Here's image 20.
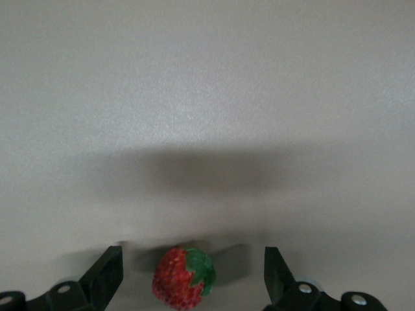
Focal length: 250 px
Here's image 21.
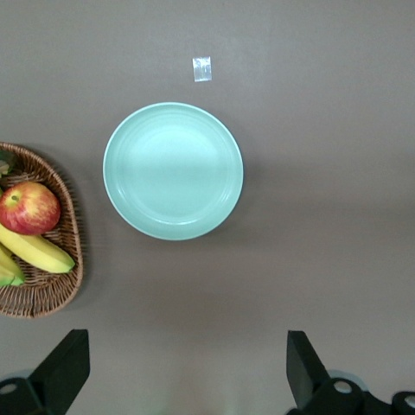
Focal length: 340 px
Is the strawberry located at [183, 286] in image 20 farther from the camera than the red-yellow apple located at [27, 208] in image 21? no
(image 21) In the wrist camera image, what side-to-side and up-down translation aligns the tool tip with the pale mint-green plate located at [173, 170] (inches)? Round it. left 2, then up 4
